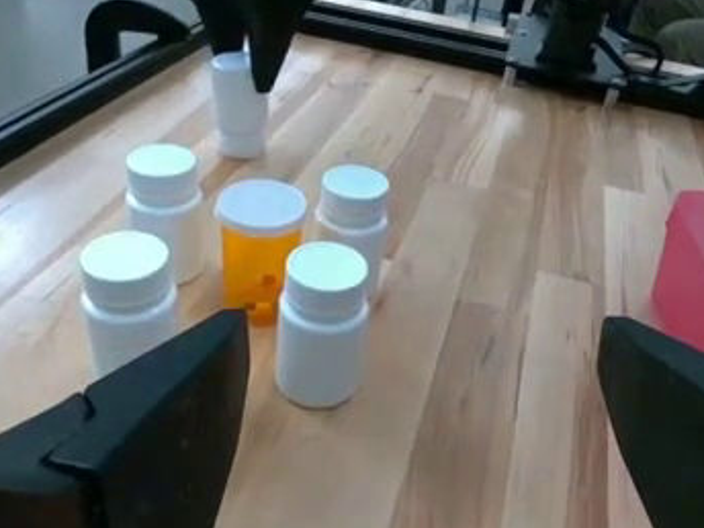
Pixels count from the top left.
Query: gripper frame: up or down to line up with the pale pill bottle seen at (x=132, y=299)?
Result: down
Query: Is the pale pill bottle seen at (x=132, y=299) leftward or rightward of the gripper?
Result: left
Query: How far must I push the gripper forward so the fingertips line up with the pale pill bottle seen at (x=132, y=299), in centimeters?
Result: 14.7 cm
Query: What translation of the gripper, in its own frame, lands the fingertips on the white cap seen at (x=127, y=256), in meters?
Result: left by 0.114 m, down by 0.047 m, forward by 0.159 m
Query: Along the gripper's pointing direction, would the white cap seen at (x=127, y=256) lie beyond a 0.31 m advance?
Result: no
